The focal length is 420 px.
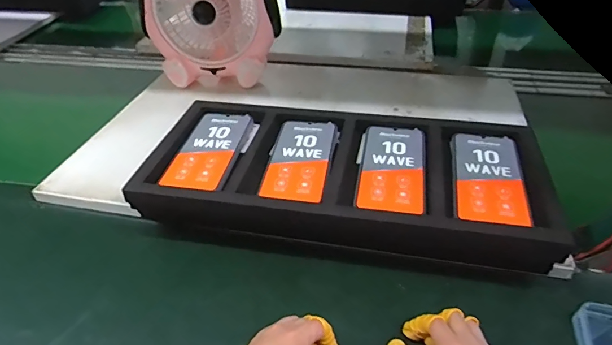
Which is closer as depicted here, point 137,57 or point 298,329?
point 298,329

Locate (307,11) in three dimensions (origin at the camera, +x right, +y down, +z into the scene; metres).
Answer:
(0.004, -0.443, 1.167)

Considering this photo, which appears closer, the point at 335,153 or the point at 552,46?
the point at 335,153

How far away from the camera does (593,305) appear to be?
428 millimetres

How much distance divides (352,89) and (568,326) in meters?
0.527

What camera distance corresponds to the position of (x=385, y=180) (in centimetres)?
50.5

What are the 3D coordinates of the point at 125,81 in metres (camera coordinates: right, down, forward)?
(-0.406, -0.204, 0.952)

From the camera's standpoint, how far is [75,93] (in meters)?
0.979

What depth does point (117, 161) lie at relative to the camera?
0.657 metres

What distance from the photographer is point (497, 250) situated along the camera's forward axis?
43.4cm

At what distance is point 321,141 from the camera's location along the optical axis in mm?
568

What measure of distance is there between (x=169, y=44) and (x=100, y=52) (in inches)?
13.58

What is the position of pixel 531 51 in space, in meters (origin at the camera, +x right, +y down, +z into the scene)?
(0.658, -0.351, 1.233)

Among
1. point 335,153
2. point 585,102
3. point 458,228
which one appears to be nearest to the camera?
point 458,228

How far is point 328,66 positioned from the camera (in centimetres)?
90.2

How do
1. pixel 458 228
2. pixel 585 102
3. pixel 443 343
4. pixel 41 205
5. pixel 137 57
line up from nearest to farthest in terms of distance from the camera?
1. pixel 443 343
2. pixel 458 228
3. pixel 41 205
4. pixel 585 102
5. pixel 137 57

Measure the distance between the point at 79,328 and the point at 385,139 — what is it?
427mm

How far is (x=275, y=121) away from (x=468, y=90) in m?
0.393

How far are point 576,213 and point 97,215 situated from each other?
0.614 m

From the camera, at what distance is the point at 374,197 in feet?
1.576

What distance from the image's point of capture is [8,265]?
1.775ft

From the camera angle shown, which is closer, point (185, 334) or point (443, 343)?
point (443, 343)

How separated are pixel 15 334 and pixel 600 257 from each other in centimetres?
64.8
